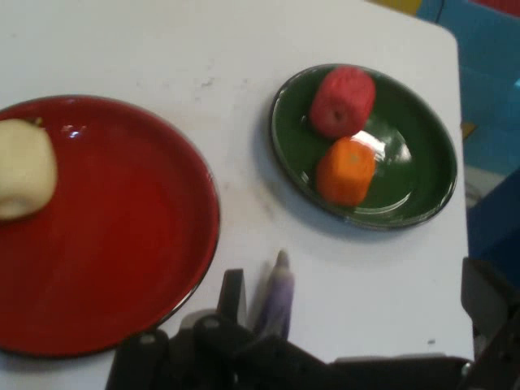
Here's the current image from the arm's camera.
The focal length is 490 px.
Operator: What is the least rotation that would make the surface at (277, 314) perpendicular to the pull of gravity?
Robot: 8 degrees
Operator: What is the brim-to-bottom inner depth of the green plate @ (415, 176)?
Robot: 29mm
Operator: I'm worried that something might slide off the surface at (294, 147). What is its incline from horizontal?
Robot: 12 degrees
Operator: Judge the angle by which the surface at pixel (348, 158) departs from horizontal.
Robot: 6 degrees
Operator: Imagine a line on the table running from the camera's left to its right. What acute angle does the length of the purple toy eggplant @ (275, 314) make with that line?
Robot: 73 degrees
